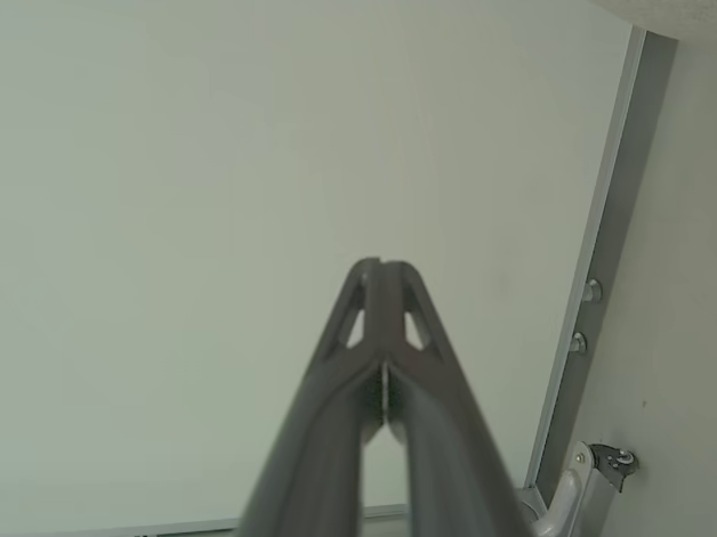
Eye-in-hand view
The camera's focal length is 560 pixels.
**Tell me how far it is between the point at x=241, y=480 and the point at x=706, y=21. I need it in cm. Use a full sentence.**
A string stretched from the point at x=241, y=480 to the point at x=706, y=21 would measure 89.7 cm.

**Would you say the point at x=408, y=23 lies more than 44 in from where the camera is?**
nope

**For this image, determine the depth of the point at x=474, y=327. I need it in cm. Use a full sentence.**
The camera is separated from the point at x=474, y=327 by 83.5 cm.

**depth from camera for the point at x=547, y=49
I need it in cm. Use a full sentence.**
Relative to the camera, the point at x=547, y=49 sits at a depth of 64.2 cm.

